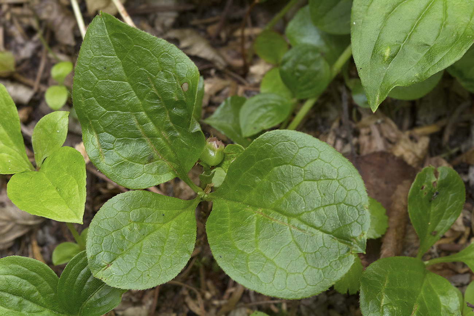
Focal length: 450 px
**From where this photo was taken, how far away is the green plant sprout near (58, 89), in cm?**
The estimated depth of the green plant sprout near (58, 89) from the camera is 18.7cm.

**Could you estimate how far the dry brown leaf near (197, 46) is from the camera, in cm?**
The distance between the lens and the dry brown leaf near (197, 46) is 20.7cm.

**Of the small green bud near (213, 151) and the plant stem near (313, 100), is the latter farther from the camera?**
Yes.

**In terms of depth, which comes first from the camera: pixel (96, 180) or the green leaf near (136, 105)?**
Of the two, pixel (96, 180) and the green leaf near (136, 105), the one nearest the camera is the green leaf near (136, 105).

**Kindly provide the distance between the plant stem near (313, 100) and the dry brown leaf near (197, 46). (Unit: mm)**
The estimated distance from the dry brown leaf near (197, 46) to the plant stem near (313, 100) is 62mm.

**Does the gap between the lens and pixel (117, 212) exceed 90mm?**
Yes.

